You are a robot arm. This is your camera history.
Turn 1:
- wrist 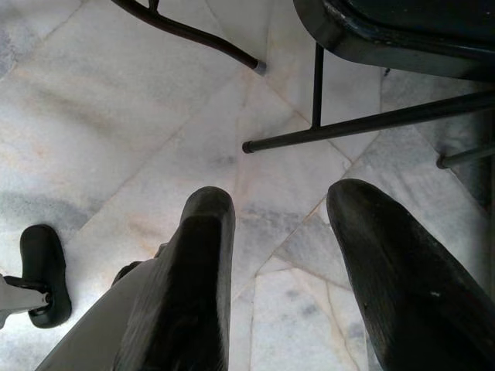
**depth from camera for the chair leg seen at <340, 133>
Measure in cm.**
46.2cm.

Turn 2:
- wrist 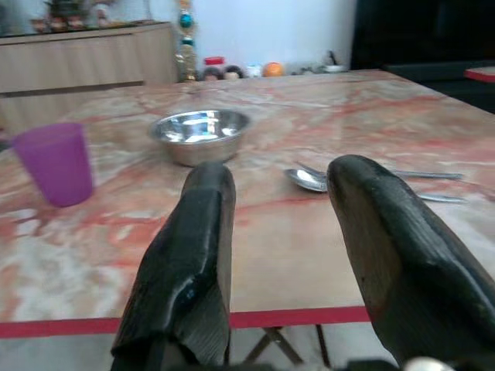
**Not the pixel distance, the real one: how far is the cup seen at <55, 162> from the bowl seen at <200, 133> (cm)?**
21.0cm.

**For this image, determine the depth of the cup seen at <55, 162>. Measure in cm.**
33.0cm.

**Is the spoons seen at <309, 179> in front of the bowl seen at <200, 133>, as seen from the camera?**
Yep.

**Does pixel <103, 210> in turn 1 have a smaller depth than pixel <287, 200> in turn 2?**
Nope.

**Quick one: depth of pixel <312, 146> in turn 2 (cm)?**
47.1cm.

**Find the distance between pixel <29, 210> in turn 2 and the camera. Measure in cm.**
35.9cm.

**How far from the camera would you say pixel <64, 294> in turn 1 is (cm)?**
61.5cm.

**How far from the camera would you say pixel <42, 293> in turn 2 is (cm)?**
24.8cm.

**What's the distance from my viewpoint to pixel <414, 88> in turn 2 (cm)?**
77.1cm.

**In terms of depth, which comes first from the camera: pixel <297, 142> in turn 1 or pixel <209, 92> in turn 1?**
Pixel <297, 142> in turn 1.

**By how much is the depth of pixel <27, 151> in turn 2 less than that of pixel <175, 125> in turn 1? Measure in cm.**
33.2cm.

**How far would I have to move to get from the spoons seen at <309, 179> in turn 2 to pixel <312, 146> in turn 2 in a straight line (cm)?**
14.2cm.

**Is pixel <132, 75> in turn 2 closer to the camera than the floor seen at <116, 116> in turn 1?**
Nope.

